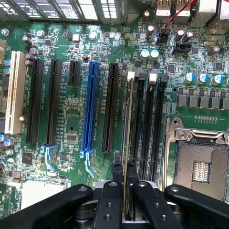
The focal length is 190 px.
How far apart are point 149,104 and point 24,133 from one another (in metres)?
0.139

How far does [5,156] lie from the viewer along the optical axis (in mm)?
204

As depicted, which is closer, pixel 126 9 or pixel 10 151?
pixel 126 9

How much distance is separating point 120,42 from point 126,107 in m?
0.068

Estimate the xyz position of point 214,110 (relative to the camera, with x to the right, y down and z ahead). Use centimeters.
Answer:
(9.9, -0.4, 18.8)

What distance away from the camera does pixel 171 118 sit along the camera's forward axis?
19.1cm

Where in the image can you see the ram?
[126,138]

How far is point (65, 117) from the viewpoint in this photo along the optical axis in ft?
0.655

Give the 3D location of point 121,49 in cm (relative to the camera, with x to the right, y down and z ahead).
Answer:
(0.8, -6.7, 19.6)

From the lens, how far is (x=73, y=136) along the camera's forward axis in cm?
19.8

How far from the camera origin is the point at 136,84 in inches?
7.52

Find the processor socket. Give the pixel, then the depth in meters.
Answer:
(204,163), 0.186 meters

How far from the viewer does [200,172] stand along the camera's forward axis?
186 mm

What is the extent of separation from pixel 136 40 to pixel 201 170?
14.6 cm

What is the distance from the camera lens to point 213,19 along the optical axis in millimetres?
171

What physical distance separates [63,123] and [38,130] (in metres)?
0.029

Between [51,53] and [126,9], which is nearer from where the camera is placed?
[126,9]

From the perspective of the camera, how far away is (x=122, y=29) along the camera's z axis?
196 millimetres
